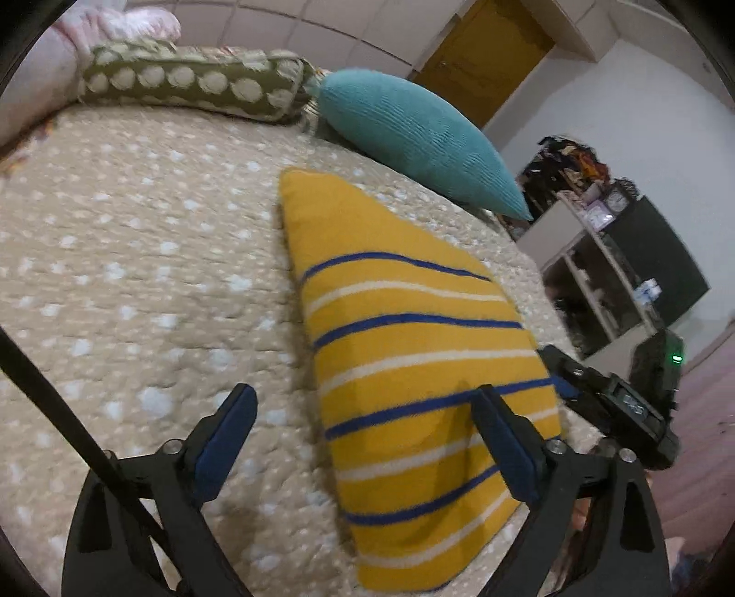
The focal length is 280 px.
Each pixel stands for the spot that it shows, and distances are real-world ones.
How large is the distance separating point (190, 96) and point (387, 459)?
1.478 feet

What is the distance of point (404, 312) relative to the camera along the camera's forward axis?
5.38 inches

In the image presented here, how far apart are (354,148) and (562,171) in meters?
1.97

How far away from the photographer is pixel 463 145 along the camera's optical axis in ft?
1.22

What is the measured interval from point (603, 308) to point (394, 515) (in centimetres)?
164.7

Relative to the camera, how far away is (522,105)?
6.589 ft

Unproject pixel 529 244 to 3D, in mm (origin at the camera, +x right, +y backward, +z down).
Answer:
(1047, -1557, -404)

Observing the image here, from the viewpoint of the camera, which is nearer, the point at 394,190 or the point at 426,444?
the point at 426,444

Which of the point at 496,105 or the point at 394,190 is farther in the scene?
the point at 496,105

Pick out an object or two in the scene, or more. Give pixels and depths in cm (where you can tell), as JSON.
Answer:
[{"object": "teal pillow", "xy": [414, 133], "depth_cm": 34.0}, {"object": "dark screen", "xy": [643, 276]}, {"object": "olive dotted bolster", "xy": [193, 87]}, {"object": "beige dotted bedspread", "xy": [138, 257], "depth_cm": 14.7}]

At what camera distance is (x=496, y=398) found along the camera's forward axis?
0.329 ft

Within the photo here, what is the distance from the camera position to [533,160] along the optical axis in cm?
170.4

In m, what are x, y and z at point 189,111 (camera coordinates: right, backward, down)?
(-0.252, -0.269, -0.280)

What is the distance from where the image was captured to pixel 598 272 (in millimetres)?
1168

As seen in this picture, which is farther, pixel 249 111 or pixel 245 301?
pixel 249 111

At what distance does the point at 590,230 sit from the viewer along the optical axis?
3.868ft

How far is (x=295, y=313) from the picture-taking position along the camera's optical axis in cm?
18.9

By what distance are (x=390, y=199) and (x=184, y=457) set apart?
346 mm
